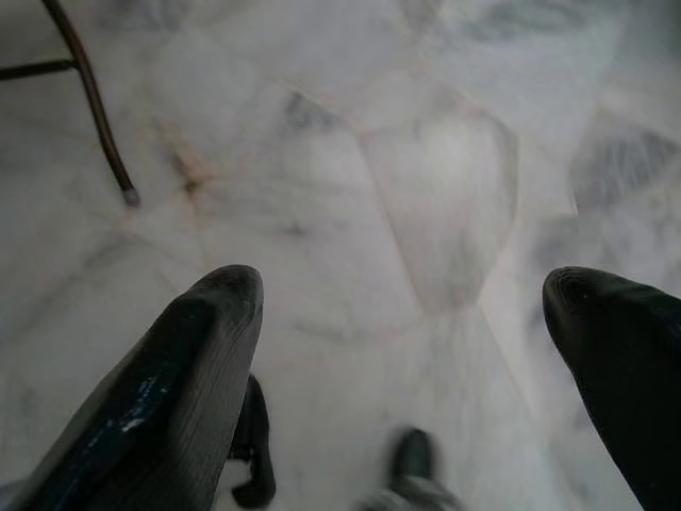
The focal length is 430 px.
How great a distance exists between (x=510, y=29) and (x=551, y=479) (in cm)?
77.5

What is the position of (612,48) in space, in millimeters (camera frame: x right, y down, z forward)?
(515, -381, 817)

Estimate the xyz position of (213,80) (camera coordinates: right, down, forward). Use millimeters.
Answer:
(-247, -331, 845)

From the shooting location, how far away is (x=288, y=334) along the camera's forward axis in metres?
0.692

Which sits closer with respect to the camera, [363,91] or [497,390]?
[497,390]

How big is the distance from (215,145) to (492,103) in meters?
0.513

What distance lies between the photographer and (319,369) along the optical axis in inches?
26.52

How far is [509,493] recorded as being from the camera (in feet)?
2.016

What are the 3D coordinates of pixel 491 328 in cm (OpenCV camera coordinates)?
(23.1, 12.0, 66.4)

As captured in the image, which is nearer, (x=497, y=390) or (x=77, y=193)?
(x=497, y=390)

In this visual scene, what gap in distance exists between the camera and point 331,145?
781mm

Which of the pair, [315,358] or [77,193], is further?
[77,193]

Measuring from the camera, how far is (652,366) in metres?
0.067

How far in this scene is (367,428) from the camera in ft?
2.117

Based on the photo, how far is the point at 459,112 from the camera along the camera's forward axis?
0.774 meters

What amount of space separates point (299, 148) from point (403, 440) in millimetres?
515

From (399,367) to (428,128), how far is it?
1.358 ft

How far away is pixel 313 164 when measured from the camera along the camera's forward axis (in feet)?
2.539

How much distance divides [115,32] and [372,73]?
0.538 m

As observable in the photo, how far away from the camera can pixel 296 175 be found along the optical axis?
77.3 centimetres

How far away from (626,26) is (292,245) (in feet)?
2.493
